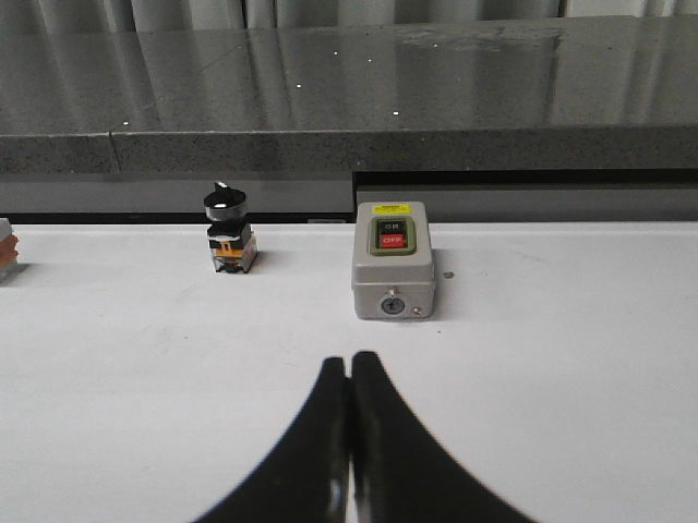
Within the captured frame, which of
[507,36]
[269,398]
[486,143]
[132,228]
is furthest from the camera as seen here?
[507,36]

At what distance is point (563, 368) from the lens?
0.348 meters

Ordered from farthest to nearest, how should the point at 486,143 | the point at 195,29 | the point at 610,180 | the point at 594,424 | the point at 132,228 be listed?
1. the point at 195,29
2. the point at 132,228
3. the point at 610,180
4. the point at 486,143
5. the point at 594,424

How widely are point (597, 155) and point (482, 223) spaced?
0.376 feet

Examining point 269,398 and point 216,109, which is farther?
point 216,109

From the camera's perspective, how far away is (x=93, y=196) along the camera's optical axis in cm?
54.9

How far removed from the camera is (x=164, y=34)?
0.996m

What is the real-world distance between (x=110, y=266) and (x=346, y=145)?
0.776 ft

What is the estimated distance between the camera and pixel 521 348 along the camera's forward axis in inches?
14.40

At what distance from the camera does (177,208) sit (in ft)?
1.801

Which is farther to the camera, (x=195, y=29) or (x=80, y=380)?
(x=195, y=29)

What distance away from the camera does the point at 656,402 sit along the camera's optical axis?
0.320 metres

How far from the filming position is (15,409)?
33.8cm

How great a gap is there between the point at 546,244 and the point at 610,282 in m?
0.068

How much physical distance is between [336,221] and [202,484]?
30.2 cm

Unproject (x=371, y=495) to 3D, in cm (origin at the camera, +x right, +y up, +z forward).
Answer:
(0.3, -3.2, 6.9)

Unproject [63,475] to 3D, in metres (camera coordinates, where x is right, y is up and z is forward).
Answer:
(-0.153, -0.124, 0.295)

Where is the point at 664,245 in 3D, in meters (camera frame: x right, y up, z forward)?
(0.276, 0.003, 0.469)

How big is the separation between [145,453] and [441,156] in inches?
12.93

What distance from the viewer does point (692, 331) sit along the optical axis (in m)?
0.373

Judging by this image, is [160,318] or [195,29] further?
[195,29]

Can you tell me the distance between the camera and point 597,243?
478 millimetres

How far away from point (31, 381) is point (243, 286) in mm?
162
